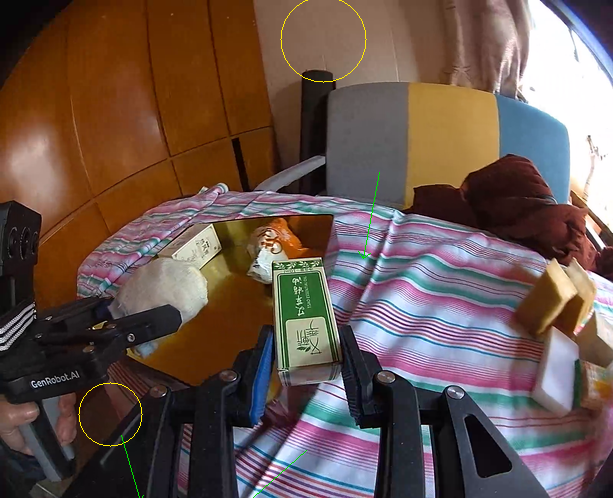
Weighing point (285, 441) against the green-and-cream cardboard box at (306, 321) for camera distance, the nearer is the green-and-cream cardboard box at (306, 321).
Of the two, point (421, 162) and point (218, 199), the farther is point (421, 162).
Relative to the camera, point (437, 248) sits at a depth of 12.1 in.
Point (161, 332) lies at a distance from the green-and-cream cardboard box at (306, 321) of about 3.6 in.
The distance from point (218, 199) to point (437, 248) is 23.4 in.
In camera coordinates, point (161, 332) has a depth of 4.9 in.
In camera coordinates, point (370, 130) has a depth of 32.7 in.
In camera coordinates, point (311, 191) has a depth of 45.5 in.
